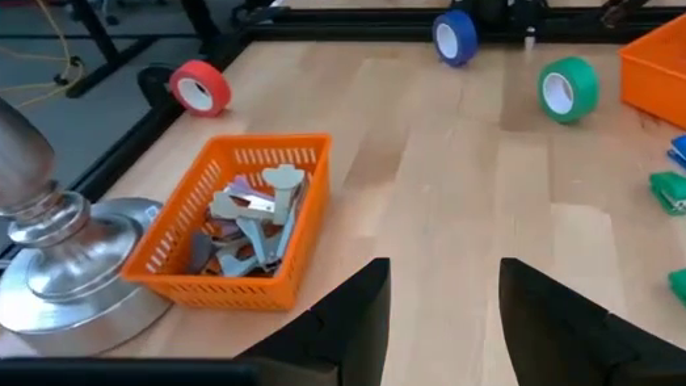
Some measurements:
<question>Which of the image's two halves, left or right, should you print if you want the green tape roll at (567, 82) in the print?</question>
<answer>right</answer>
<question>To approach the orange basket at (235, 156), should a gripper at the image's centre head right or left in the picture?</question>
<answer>left</answer>
